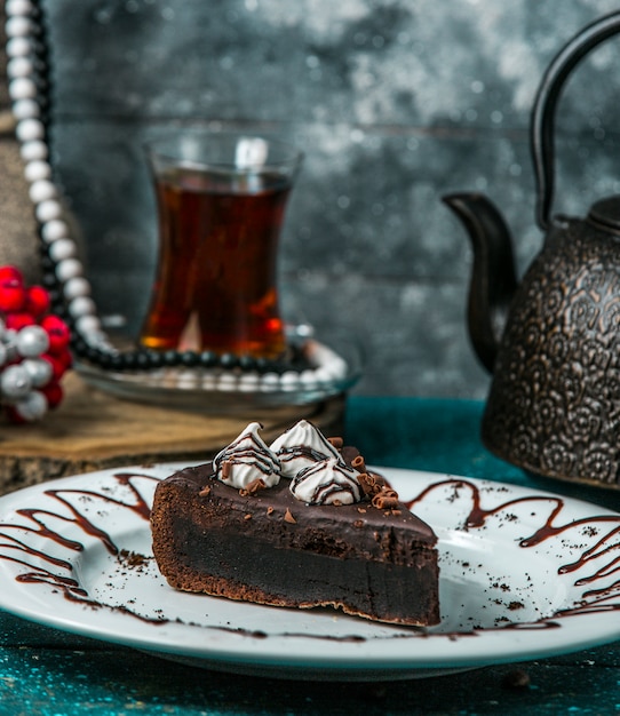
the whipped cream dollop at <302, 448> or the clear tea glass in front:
whipped cream dollop
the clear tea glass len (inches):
4
